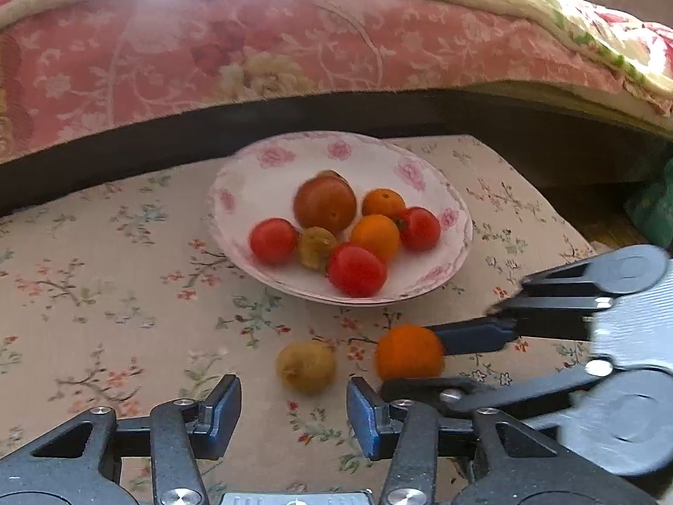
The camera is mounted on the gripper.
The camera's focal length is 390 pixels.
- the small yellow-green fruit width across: 3.0 centimeters
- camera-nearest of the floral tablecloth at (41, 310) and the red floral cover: The floral tablecloth
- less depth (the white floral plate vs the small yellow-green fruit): The small yellow-green fruit
